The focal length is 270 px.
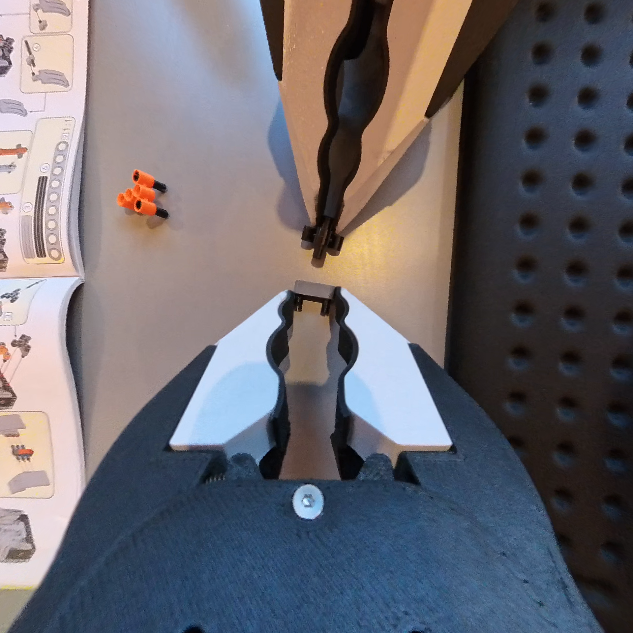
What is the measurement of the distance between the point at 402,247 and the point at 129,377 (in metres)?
0.18

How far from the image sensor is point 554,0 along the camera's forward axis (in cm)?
13.4

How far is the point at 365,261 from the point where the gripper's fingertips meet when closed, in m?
0.03

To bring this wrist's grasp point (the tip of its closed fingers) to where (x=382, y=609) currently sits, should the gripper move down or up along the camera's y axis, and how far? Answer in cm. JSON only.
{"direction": "down", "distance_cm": 5.7}

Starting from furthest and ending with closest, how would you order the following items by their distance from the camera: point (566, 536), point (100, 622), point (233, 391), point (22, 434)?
point (22, 434) > point (566, 536) > point (233, 391) > point (100, 622)

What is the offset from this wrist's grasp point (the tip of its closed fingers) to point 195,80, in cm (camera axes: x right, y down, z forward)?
(-7.3, -12.9, 0.9)

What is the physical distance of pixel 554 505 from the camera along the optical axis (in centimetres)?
12.7

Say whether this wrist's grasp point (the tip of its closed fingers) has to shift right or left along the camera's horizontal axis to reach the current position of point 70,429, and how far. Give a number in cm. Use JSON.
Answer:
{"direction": "left", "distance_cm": 14.2}

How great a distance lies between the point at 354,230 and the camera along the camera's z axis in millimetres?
156

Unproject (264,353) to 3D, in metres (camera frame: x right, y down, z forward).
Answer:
(-0.018, 0.013, 0.091)

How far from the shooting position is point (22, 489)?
0.16 metres

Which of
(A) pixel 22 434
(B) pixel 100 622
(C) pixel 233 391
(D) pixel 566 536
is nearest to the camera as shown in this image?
(B) pixel 100 622

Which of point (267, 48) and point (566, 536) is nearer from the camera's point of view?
point (566, 536)

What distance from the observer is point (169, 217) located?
0.16 m

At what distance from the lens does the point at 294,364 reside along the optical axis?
15.5 centimetres

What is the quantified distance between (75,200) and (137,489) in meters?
0.18

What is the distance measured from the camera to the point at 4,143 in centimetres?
16.1

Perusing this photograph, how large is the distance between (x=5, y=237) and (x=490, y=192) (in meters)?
0.27

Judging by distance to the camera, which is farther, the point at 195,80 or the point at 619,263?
the point at 195,80

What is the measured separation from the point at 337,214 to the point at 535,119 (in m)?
0.11

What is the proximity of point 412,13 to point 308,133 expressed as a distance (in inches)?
1.97

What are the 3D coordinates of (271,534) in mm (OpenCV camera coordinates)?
(-8, 38, 46)

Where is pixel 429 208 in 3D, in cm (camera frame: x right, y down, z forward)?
(6.6, -6.3, 15.4)

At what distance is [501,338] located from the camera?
0.429 ft

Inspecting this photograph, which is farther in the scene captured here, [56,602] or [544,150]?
[544,150]

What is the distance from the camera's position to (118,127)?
0.535 ft

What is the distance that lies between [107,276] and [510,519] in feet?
0.68
